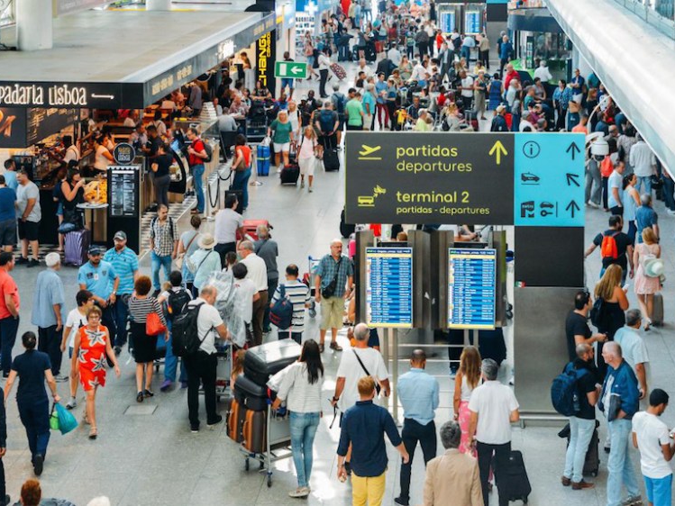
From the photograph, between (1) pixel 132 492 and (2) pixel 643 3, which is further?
(2) pixel 643 3

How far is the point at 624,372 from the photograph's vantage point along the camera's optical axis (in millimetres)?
10653

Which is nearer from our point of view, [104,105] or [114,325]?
[114,325]

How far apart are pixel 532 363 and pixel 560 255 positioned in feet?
3.45

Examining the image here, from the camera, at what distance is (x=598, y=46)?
1557 cm

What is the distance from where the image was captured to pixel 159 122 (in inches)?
992

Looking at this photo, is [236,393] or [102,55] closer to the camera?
[236,393]

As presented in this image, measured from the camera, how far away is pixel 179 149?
24040 mm

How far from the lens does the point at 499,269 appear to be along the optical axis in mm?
12829

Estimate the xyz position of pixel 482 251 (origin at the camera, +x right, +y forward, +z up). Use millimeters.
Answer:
(1362, 12683, 13)

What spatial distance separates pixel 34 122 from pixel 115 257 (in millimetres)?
8824

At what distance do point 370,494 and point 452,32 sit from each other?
48.0 metres

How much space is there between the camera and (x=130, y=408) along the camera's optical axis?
43.2 feet

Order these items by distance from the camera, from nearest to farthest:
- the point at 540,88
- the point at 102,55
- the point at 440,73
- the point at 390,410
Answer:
the point at 390,410, the point at 102,55, the point at 540,88, the point at 440,73

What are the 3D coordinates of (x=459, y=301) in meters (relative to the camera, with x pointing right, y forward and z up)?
(1.15, 12.72, -0.45)

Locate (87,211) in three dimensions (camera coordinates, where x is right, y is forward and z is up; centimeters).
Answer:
(-366, 1964, 61)

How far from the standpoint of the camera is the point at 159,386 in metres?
13.8

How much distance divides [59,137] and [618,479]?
622 inches

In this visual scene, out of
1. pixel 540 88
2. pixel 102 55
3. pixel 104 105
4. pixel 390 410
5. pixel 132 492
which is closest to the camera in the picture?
pixel 132 492

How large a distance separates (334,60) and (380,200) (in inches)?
1627

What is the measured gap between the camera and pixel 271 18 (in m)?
34.3

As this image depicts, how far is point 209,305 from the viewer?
1244 cm

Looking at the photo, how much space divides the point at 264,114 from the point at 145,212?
8.83 metres
